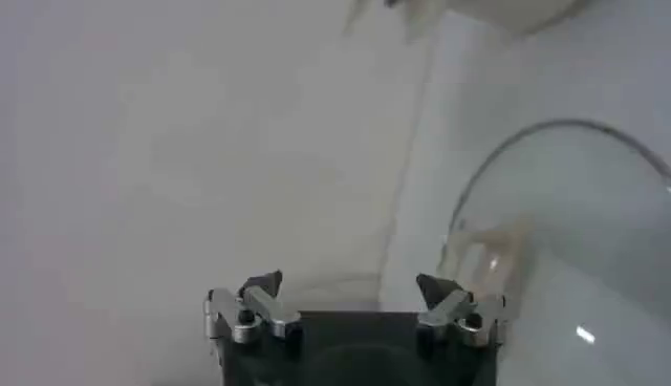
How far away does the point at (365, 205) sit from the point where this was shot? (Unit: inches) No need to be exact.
27 inches
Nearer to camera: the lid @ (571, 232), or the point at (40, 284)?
the lid @ (571, 232)
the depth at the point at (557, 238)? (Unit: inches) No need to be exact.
11 inches
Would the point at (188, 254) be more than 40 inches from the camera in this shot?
nope
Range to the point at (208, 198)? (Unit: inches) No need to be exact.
26 inches
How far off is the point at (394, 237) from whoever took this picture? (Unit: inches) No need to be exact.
27 inches
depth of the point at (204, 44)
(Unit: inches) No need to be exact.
24 inches
